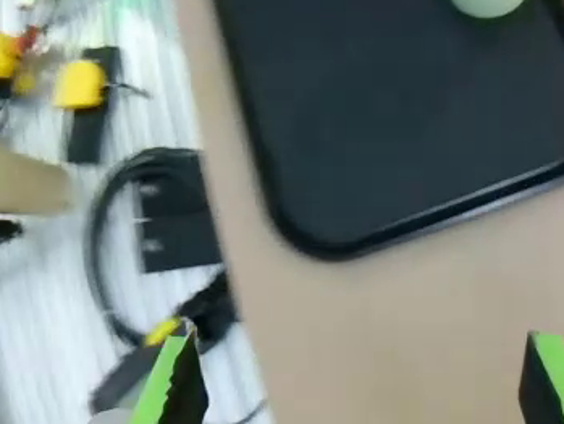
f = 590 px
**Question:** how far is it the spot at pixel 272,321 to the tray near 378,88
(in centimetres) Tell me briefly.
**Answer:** roughly 19.6 cm

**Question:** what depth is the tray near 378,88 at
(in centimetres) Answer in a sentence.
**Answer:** It's about 43.3 cm away.

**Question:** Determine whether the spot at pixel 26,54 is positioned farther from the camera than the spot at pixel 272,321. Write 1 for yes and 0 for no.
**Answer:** 1

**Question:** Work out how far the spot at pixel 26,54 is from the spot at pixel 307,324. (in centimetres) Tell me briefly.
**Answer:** About 56.9 cm apart.

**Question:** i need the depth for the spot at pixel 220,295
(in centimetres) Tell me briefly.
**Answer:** Looks like 60.7 cm.

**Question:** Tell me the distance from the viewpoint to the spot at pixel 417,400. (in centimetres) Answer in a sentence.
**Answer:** The spot at pixel 417,400 sits about 40.3 cm away.

